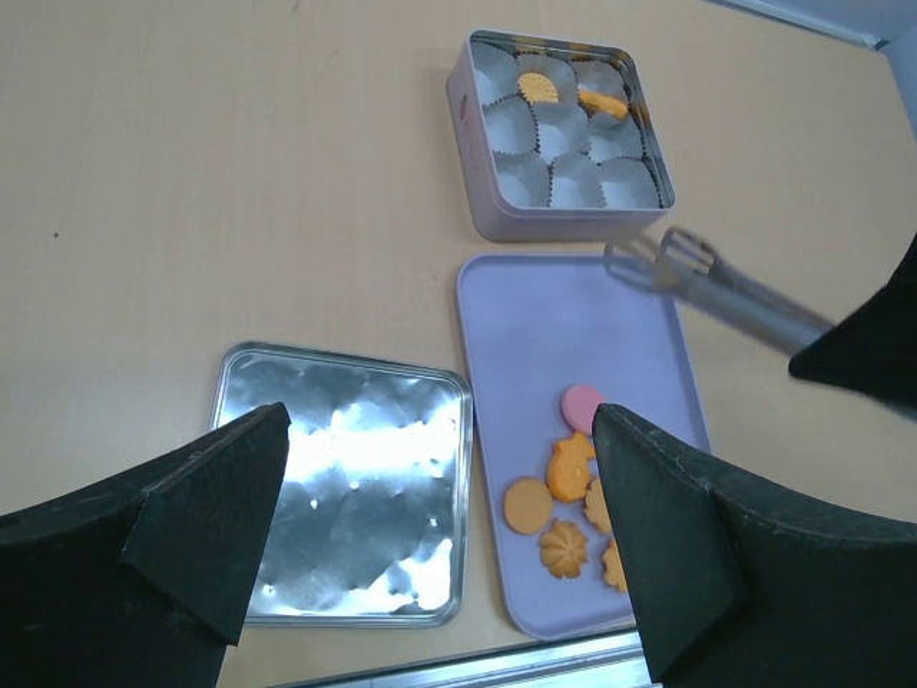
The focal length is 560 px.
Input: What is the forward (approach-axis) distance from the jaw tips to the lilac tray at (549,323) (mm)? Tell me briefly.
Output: 246 millimeters or so.
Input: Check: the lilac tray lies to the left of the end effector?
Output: No
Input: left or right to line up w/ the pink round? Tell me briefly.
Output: Right, no doubt.
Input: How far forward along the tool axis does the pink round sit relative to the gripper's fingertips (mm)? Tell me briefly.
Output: 181 millimeters.
